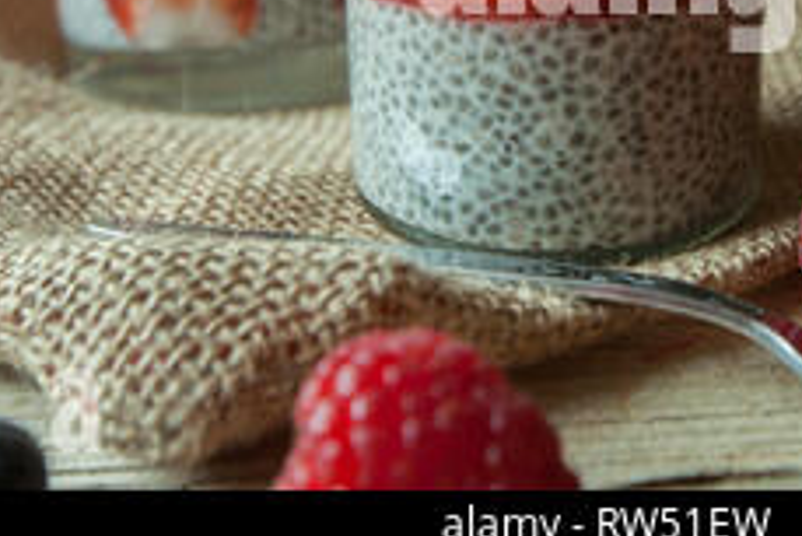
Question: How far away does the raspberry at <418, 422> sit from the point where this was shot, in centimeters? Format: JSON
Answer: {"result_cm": 23.7}

